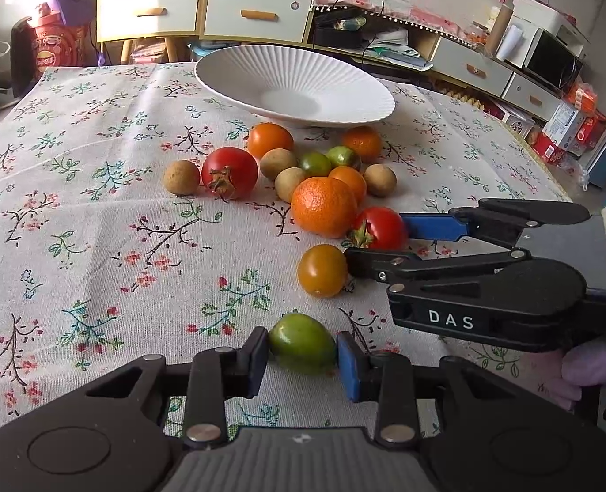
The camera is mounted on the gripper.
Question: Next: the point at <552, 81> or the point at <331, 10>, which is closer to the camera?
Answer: the point at <331, 10>

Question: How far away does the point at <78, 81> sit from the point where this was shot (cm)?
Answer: approx. 32.5cm

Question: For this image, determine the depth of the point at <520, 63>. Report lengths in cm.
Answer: approx. 113.9cm

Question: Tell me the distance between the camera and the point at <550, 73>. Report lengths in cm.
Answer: approx. 115.5cm

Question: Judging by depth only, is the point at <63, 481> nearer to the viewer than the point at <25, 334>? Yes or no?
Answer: yes

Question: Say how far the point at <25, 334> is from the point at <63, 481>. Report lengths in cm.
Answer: approx. 14.6cm

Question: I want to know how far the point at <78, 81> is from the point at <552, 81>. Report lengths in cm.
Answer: approx. 194.4cm

